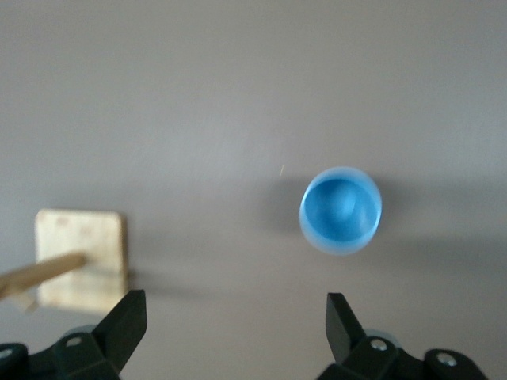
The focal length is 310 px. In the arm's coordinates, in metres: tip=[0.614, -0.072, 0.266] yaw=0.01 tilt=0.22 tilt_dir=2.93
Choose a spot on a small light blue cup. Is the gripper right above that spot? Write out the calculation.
Small light blue cup: pixel (341, 210)
Where the gripper would land: (291, 230)
Offset right in the image ≈ 0.066 m
Offset up in the image ≈ 0.028 m
Image right, in the arm's axes = (cos(yaw), sin(yaw)) = (cos(0.01), sin(0.01)) = (1.000, 0.010)
Image up, in the arm's axes = (-sin(yaw), cos(yaw)) = (-0.010, 1.000)
Move = offset right * image right + offset up * image up = 0.066 * (1.000, 0.010) + 0.028 * (-0.010, 1.000) = (0.066, 0.029) m
Target = tip + move = (0.614, -0.072) + (0.066, 0.029) = (0.680, -0.043) m
Length of the move = sqrt(0.066^2 + 0.029^2) = 0.072 m
Lined up (within 0.02 m)? 0.072 >= 0.02, so no
